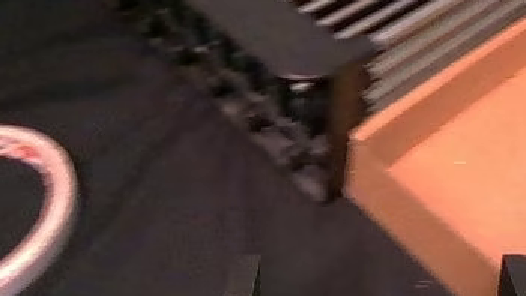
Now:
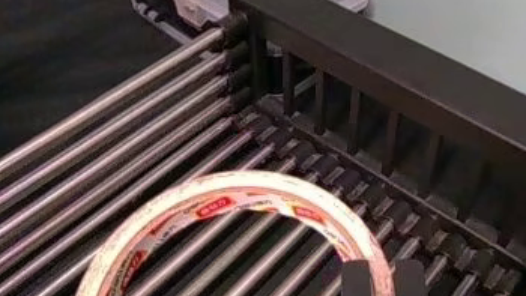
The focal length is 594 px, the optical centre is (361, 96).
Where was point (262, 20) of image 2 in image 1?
out of view
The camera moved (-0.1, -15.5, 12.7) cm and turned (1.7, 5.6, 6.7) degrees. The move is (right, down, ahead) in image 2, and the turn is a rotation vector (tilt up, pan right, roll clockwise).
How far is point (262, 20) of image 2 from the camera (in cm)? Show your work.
Match in image 1: out of view, so can't triangulate
Depth ~ 30.3 cm
